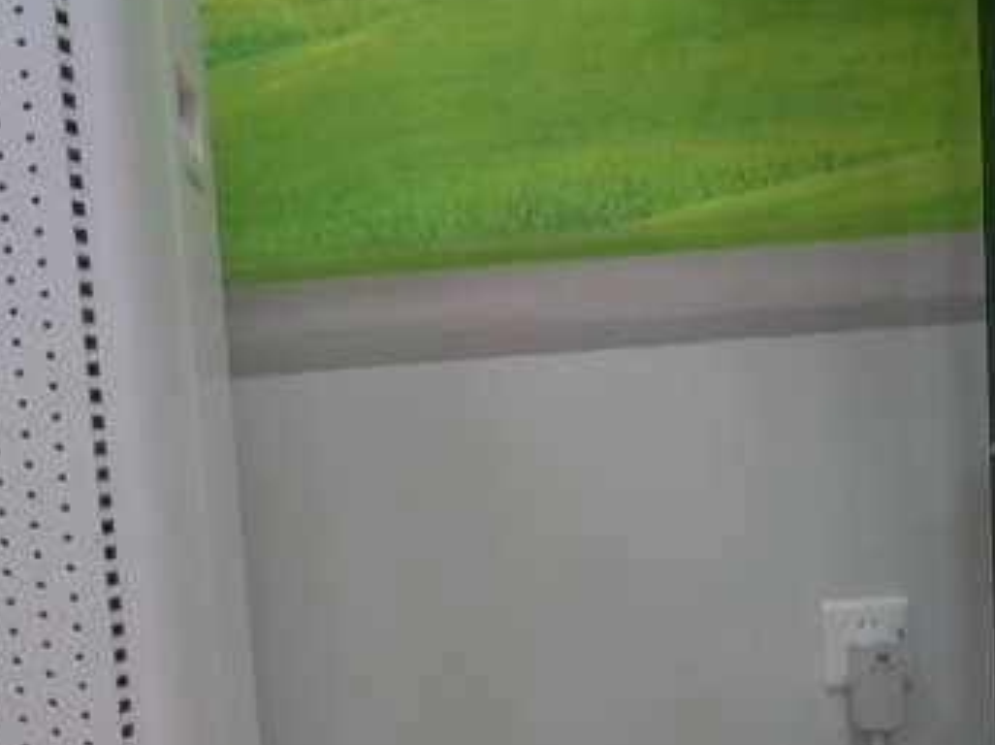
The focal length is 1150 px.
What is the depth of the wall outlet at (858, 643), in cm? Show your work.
Actual span ≈ 7.7 cm
Edge pixels: (821, 643), (906, 643)
Span in pixels = 906 - 821 = 85 px
Distance from the camera = focal length · actual span / span in pixels = 1150 · 7.7 / 85 = 104.2 cm
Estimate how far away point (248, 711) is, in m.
0.831
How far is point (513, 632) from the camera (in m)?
1.085
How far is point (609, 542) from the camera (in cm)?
107.8
